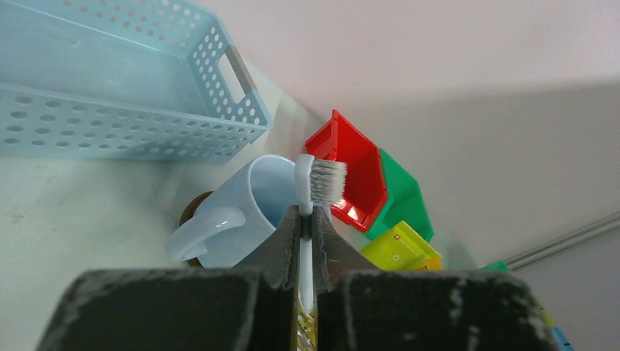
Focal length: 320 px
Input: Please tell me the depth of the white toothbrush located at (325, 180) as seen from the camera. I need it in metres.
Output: 0.134 m from the camera.
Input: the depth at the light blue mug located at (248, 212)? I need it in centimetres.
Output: It's 23.3 cm away.
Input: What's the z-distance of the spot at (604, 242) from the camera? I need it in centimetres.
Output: It's roughly 81.7 cm from the lens.
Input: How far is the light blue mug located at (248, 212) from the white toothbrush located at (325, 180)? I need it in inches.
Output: Somewhere around 4.5 in.
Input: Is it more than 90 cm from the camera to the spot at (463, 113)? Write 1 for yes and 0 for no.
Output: 0
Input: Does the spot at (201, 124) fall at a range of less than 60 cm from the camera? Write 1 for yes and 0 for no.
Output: 1
